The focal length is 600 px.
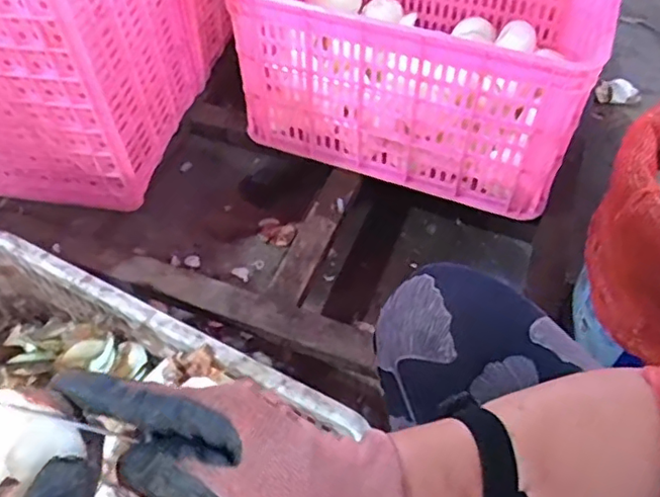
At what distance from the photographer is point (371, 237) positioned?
1079mm

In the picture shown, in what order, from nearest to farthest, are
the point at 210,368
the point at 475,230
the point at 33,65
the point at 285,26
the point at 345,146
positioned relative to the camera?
1. the point at 210,368
2. the point at 33,65
3. the point at 285,26
4. the point at 345,146
5. the point at 475,230

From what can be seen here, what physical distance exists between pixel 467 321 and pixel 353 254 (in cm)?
61.2

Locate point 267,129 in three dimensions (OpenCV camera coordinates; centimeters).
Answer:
(-10.7, -20.4, 102.1)

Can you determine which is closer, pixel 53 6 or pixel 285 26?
pixel 53 6

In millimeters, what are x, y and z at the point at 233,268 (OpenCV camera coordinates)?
(-162, 33, 1024)

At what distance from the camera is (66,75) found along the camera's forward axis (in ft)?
2.377

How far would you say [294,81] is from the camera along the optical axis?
0.908 m

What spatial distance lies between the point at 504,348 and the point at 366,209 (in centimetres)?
68.3

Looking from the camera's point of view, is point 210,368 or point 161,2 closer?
point 210,368

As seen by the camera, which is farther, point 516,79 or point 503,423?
point 516,79

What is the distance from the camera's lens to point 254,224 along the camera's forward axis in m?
1.098

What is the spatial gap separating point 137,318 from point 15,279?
0.220m

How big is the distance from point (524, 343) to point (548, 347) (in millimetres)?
19

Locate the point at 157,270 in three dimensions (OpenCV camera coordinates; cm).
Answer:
(-25.1, 3.2, 88.5)

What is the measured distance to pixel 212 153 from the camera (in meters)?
1.223

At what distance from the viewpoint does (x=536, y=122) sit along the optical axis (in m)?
0.806

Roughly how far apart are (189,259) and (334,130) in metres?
0.336

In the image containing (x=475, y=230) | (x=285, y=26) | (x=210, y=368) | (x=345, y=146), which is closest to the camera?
(x=210, y=368)

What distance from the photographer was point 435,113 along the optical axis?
0.866m

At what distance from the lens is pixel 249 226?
3.598 feet

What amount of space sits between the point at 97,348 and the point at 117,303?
9.5 cm

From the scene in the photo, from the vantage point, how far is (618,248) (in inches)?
26.56
